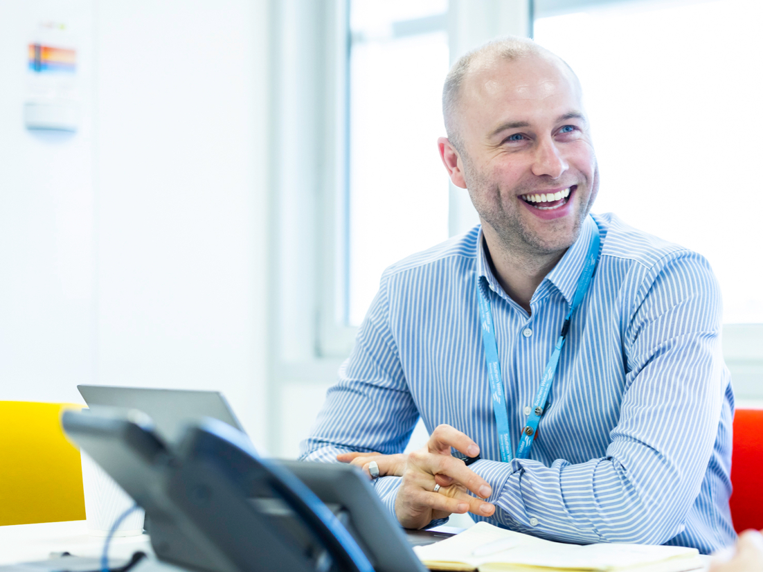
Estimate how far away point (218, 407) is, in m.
1.755
